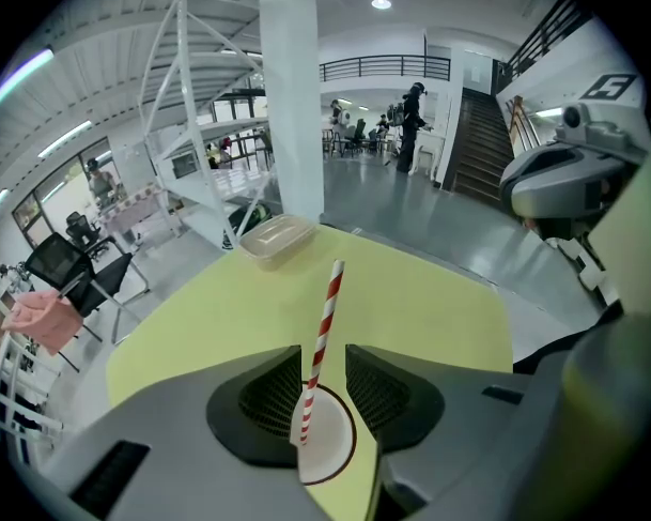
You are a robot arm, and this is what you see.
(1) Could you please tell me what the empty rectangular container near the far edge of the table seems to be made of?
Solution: It seems to be made of clear plastic.
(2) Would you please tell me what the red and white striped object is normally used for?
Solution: It looks like a straw, which is normally used for sipping drinks.
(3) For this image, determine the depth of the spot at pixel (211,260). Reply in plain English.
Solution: In this image, the depth of the spot at pixel (211,260) is roughly 1394 mm.
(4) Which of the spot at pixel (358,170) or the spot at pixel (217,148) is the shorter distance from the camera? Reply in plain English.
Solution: Between the spot at pixel (217,148) and the spot at pixel (358,170), the nearer to the camera turns out to be the spot at pixel (358,170).
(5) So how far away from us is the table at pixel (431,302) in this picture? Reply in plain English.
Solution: The table at pixel (431,302) appears at a camera distance of 258 mm.
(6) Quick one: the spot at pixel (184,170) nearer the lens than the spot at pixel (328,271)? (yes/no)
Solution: no
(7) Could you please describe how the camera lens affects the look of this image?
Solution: The view has a wide fisheye distortion, with curved lines and dark corners.
